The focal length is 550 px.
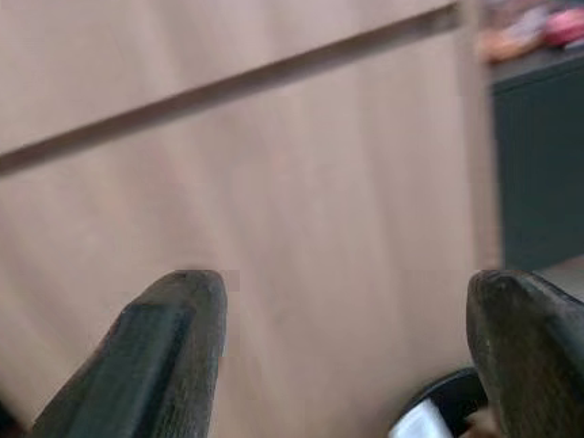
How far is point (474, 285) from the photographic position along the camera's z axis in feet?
0.326

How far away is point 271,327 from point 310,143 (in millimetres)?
232

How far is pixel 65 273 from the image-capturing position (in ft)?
1.863

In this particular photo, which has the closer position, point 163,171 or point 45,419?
point 45,419

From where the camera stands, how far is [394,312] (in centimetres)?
68.1

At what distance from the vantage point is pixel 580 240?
0.890 m

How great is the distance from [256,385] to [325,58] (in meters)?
0.410

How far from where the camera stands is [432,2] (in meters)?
0.511

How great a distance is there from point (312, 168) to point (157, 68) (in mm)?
177

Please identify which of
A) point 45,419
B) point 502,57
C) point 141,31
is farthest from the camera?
point 502,57

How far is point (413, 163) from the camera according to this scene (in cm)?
58.7

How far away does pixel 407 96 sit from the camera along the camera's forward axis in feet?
1.805

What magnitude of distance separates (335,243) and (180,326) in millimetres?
547

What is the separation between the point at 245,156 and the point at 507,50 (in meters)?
0.510

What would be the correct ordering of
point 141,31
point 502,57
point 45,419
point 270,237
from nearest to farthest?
point 45,419 → point 141,31 → point 270,237 → point 502,57

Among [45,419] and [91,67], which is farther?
[91,67]

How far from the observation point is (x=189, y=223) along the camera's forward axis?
568 mm

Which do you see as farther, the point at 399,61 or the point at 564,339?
the point at 399,61

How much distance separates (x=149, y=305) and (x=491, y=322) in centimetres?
5.5

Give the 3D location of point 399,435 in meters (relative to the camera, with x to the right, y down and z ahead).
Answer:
(0.121, 0.246, 0.606)

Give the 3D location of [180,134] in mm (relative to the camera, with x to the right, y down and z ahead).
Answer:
(-105, -79, 524)

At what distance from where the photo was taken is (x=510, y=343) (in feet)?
0.269

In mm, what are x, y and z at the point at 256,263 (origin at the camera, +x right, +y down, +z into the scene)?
(-39, 49, 607)
